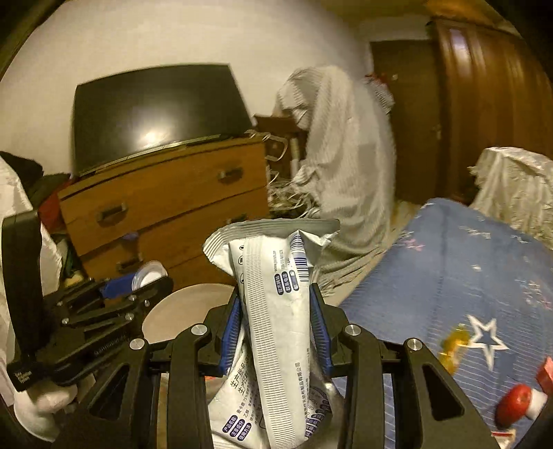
In terms of depth, which comes first from the camera: the crumpled white-and-silver bag seen at <273, 301> or the point at <134, 261>? crumpled white-and-silver bag seen at <273, 301>
Tell me if the point at <338, 86> is beyond 500 millimetres from the camera. (yes/no) yes
What distance separates the point at <261, 209> from the camera? Use mm. Digits only. 846
Need depth of the point at <271, 61> from the camera. Use mm. Digits only. 1027
Looking at this photo, what's the depth of the point at <277, 122>? Use mm. Digits only. 1145
Report the depth value at the point at <271, 194>. Use mm. Digits only. 1020
How distant is the point at <328, 106> from the crumpled white-and-silver bag seen at <273, 301>? Use mm. Digits only. 1275
